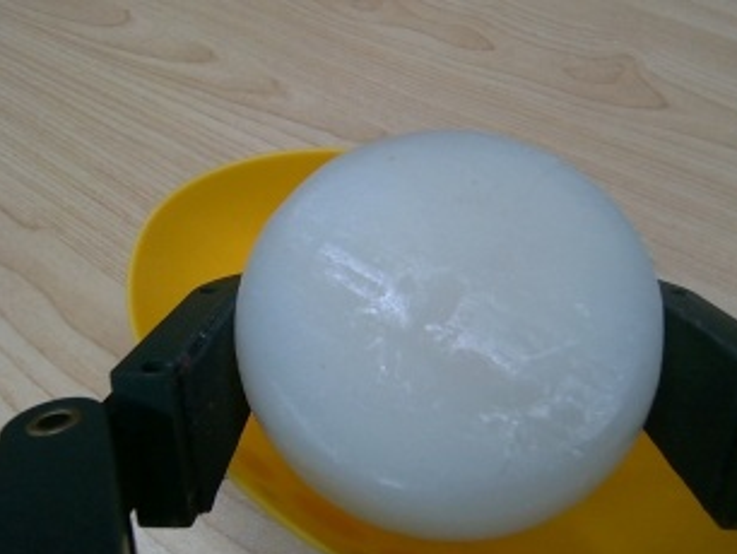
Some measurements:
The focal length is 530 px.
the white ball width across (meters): 0.061
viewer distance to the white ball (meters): 0.071
